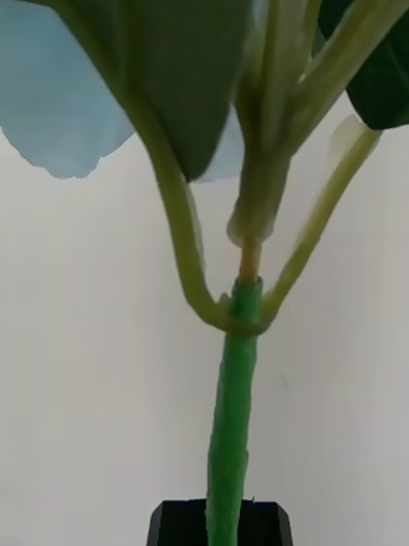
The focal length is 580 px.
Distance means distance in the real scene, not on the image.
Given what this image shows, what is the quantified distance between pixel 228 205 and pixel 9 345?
18.1 cm

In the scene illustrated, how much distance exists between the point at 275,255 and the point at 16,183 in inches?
7.68

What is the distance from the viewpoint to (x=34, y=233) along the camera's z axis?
0.39 m

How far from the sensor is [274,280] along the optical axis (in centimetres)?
44.4

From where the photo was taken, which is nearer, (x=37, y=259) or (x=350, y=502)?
(x=37, y=259)

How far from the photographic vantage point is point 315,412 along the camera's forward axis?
46.7cm

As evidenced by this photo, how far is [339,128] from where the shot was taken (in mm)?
444

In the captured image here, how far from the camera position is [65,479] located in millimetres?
420

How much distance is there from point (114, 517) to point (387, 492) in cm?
23.0

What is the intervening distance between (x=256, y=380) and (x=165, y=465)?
0.302 feet

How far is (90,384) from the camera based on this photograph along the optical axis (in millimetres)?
415

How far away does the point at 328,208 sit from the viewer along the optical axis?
446mm

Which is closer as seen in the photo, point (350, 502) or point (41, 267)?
point (41, 267)

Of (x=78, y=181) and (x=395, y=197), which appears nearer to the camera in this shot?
(x=78, y=181)

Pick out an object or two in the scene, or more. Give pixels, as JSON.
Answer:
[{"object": "blue flower", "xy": [34, 75]}]

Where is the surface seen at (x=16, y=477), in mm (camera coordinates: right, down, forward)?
(-129, 140, 411)

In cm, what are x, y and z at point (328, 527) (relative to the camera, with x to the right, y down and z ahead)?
(10.3, 20.9, 48.6)

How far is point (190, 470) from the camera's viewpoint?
445 millimetres
